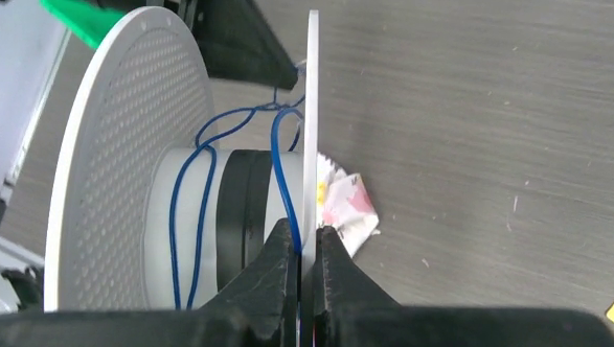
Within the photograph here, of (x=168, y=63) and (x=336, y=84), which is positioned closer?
(x=168, y=63)

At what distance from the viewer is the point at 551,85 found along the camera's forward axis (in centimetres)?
48.2

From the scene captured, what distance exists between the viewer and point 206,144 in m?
0.195

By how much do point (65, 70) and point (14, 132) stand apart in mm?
156

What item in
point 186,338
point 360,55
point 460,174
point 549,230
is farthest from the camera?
point 360,55

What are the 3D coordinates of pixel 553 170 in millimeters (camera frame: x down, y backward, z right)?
(-3, -466, 259)

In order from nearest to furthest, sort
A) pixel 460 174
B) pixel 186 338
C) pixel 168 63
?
pixel 186 338 < pixel 168 63 < pixel 460 174

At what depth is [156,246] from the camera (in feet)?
0.535

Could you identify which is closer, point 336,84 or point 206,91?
point 206,91

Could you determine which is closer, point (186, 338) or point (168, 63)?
point (186, 338)

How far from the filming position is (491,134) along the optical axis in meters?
0.495

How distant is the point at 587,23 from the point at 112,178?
524 mm

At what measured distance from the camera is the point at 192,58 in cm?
20.2

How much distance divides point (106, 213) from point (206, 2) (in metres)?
0.197

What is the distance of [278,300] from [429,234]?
441 mm

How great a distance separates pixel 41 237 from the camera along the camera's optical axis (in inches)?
27.52

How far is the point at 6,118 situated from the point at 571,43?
87.1cm

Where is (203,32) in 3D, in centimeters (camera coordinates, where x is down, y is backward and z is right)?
(-9.4, -30.5, -6.9)

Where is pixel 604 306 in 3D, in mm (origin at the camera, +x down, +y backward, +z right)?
(130, -428, 290)

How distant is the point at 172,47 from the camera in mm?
182

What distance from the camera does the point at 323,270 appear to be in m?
0.100

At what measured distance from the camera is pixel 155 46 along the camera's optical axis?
0.169m

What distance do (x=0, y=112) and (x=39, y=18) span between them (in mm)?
177
